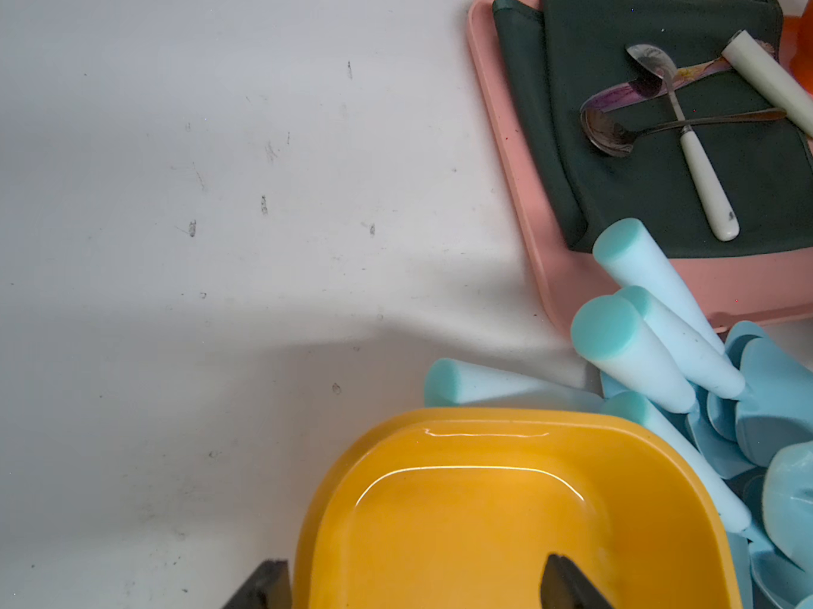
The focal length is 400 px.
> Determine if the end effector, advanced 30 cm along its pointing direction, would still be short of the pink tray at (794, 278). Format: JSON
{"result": false}
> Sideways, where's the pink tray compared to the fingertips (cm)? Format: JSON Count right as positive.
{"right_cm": 27.9}
